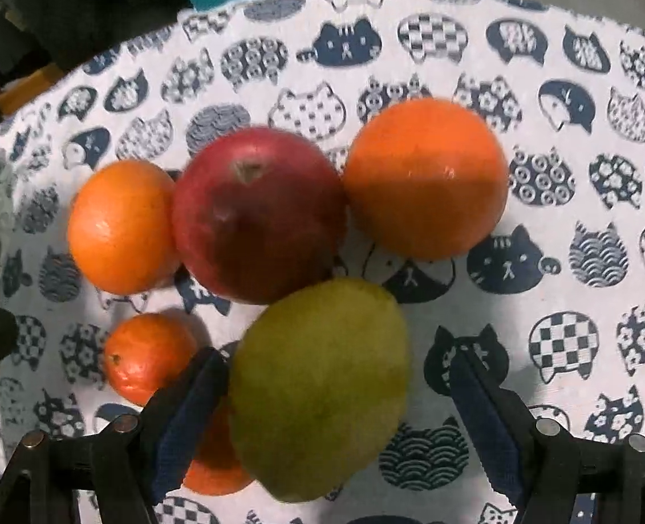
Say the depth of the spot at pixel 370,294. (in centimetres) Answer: about 11.6 centimetres
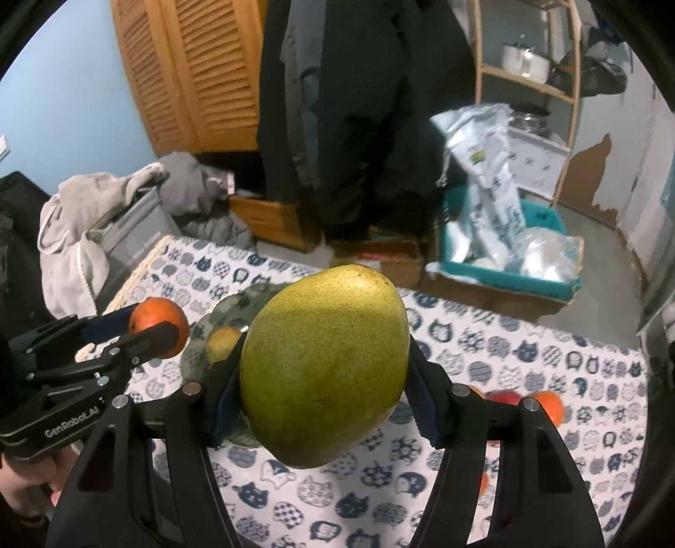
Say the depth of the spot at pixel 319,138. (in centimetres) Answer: about 49.1 centimetres
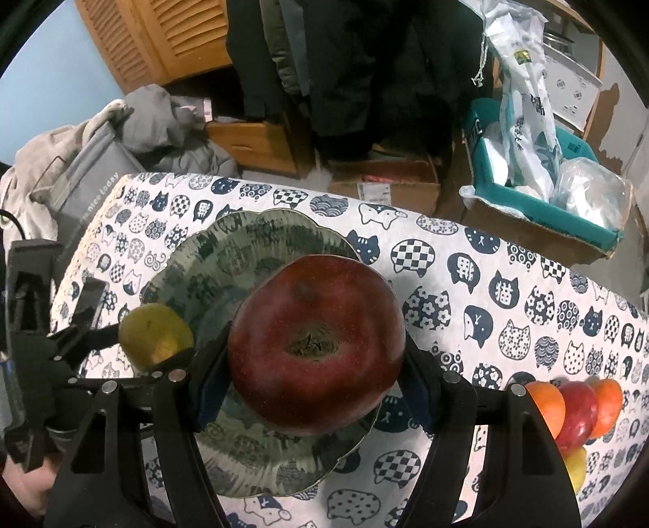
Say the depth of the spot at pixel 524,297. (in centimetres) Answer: about 17.6 centimetres
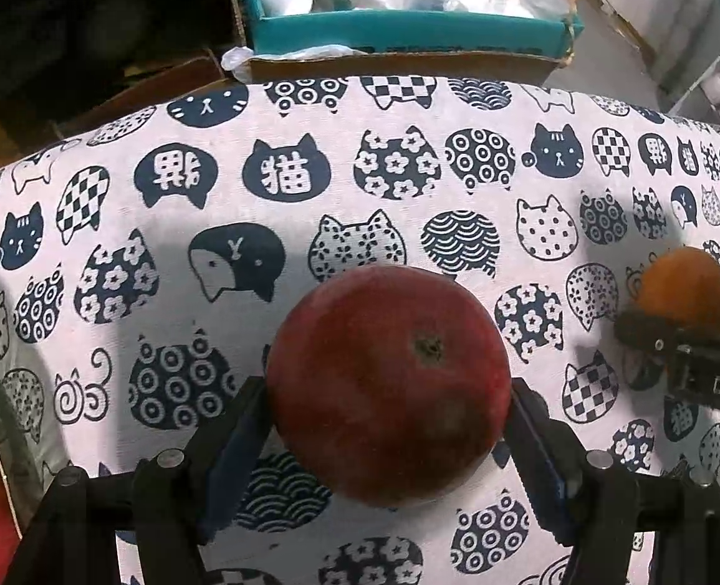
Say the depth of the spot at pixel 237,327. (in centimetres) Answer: about 13.5 centimetres
